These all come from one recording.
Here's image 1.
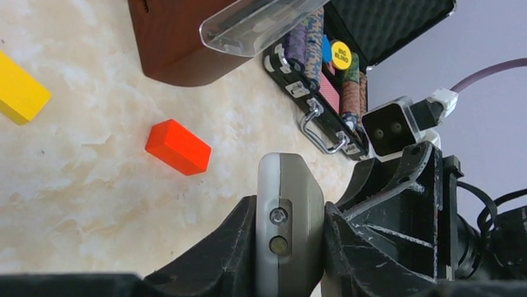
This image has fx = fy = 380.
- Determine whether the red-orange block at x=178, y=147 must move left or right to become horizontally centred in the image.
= right
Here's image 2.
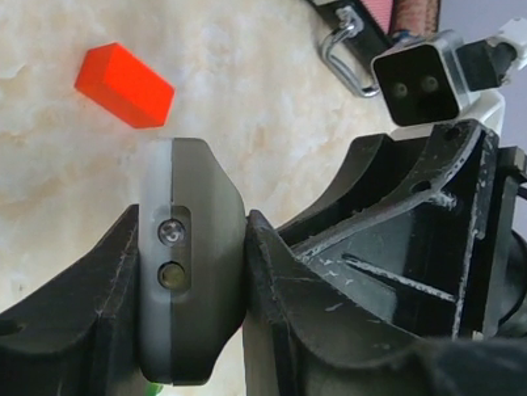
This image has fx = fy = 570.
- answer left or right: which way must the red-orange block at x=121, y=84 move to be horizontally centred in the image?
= right
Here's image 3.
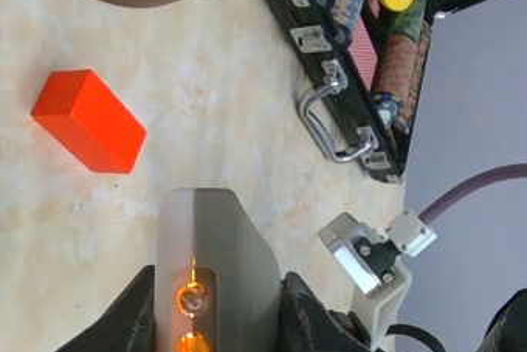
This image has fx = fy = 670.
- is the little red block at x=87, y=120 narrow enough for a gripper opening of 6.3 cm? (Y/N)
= Y.
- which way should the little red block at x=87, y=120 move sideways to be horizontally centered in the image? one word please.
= right
